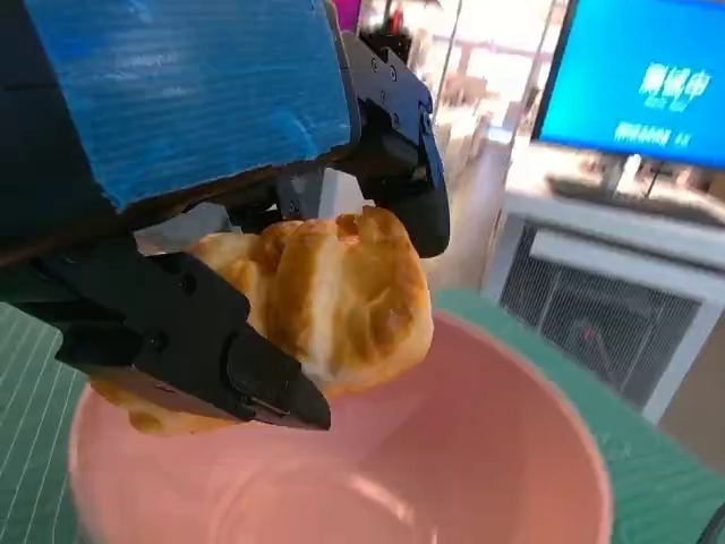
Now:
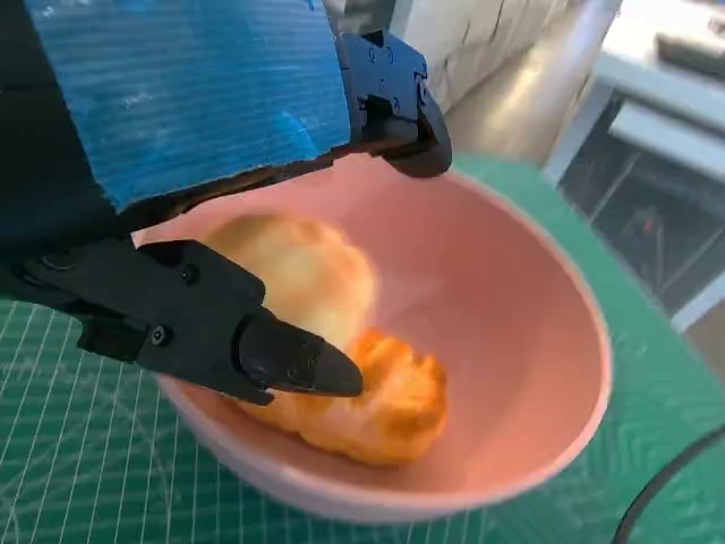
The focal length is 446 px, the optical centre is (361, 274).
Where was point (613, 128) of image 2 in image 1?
[533, 252]
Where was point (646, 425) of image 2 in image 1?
[661, 529]
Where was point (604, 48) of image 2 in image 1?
[507, 189]
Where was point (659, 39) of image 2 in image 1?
[549, 177]
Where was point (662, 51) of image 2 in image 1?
[554, 187]
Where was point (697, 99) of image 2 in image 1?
[593, 220]
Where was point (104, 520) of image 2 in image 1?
out of view
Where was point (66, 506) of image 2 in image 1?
out of view
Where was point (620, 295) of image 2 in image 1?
[588, 396]
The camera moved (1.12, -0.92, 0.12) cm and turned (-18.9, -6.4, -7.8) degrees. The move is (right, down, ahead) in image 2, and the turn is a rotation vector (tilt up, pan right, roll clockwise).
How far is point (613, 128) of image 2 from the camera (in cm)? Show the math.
Same point in image 1: (533, 252)
Lens distortion: small
Corrected for the turn = (533, 252) rotated by (18.9, 6.4, 7.8) degrees = (620, 122)
Disparity in x = 620 - 613 = 7 px, too small to triangulate
Estimated depth ~ 88.5 cm
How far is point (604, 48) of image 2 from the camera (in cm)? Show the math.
Same point in image 1: (507, 189)
Lens distortion: small
Corrected for the turn = (507, 189) rotated by (18.9, 6.4, 7.8) degrees = (611, 41)
Disparity in x = 611 - 604 = 7 px, too small to triangulate
Estimated depth ~ 82.4 cm
